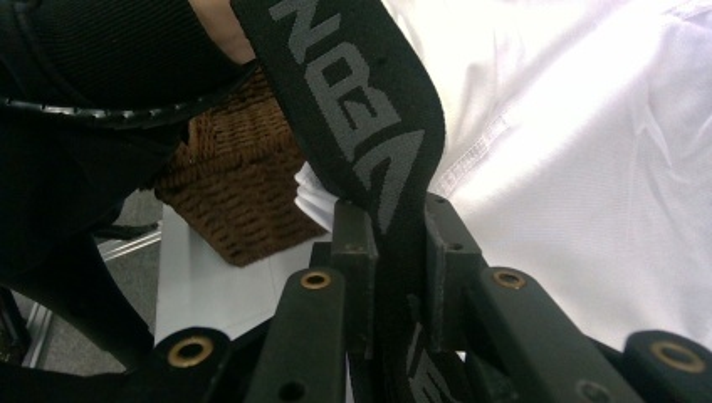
[request] Find the distance between the surface at [413, 151] and the camera.
A. 0.175 metres B. 0.083 metres
[reply] B
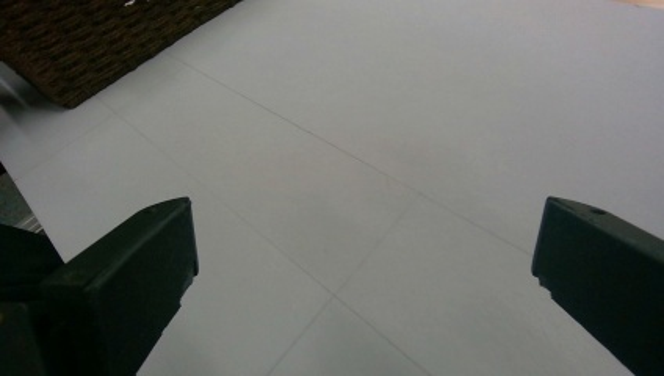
[request] Find the distance between the surface at [611, 90] and the camera.
A. 0.571 metres B. 0.392 metres C. 0.185 metres D. 0.269 metres
[reply] D
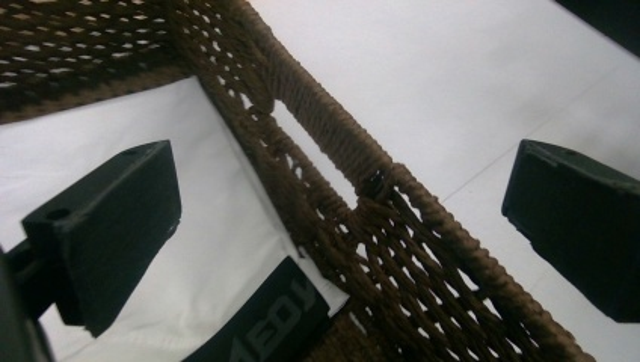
[request] Find the distance between the surface at [598, 44] and the camera.
A. 0.500 metres B. 0.344 metres
[reply] A
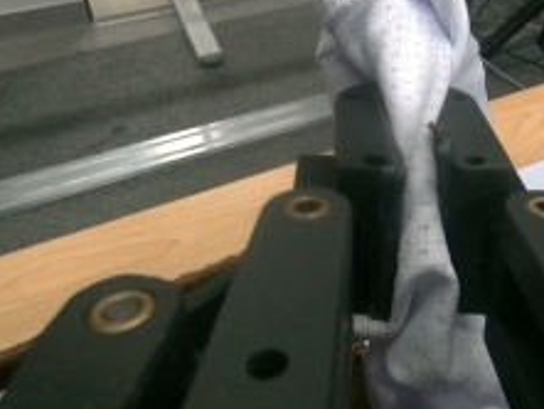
[request] Find the distance between the surface at [306, 28] and the camera.
A. 1.655 metres B. 0.756 metres C. 3.625 metres D. 7.938 metres
[reply] A
